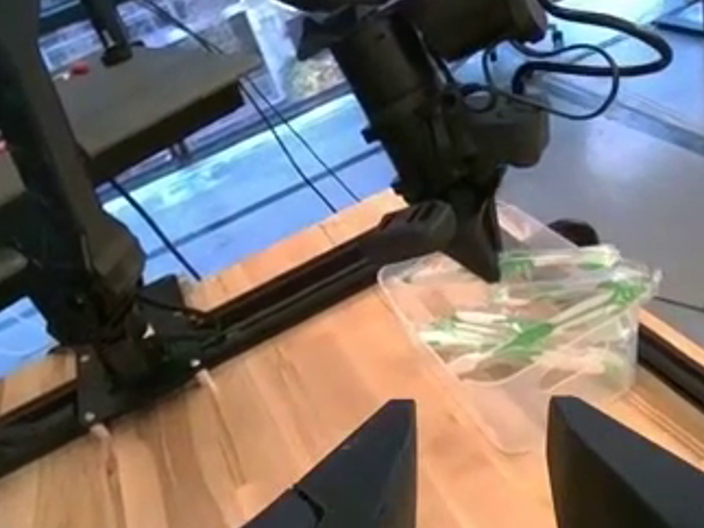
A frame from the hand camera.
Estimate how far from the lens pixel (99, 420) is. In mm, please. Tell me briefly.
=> Looks like 675 mm.
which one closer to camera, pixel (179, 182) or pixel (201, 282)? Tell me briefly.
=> Pixel (201, 282) is nearer.
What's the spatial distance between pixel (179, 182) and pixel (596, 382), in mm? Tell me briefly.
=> Roughly 3430 mm in a straight line.
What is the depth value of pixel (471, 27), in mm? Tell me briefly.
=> Maybe 413 mm.
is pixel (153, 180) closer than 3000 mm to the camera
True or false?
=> False.
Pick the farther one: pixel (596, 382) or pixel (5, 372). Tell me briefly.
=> Pixel (5, 372), I'd say.
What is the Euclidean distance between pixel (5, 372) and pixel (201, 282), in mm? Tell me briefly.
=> Close to 263 mm.
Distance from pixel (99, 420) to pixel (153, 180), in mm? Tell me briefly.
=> Close to 3271 mm.
